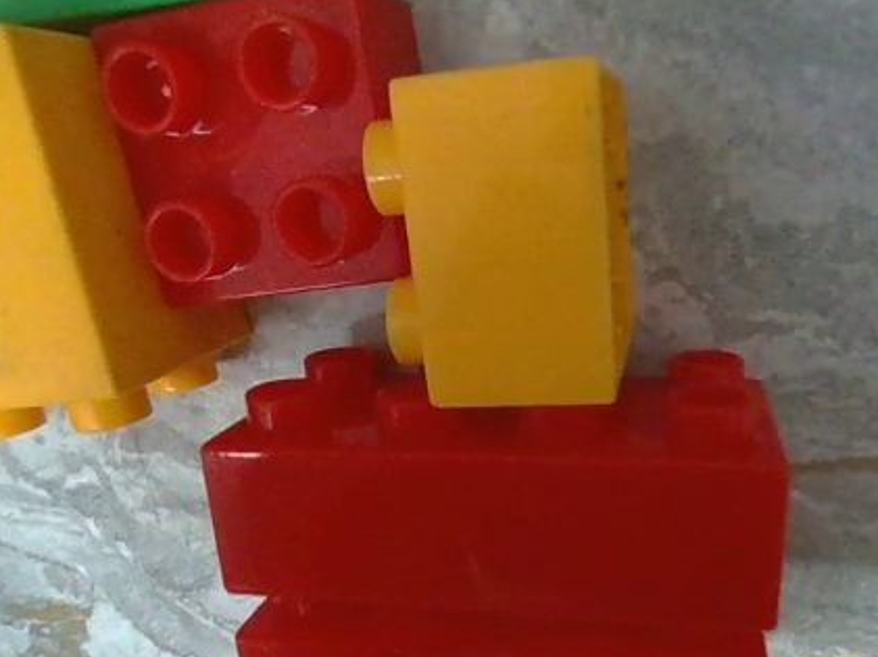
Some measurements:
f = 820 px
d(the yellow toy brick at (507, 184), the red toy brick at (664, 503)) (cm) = 3.4
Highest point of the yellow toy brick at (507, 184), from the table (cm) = 3.1
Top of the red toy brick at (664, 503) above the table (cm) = 3.2
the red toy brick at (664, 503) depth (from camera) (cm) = 8.2
